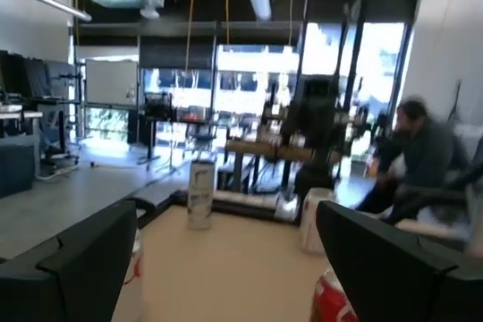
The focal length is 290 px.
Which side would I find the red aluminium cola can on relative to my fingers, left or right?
Right.
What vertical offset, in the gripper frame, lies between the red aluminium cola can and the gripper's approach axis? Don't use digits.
Down: seventeen centimetres.
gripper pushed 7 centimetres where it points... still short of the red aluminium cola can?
Yep.
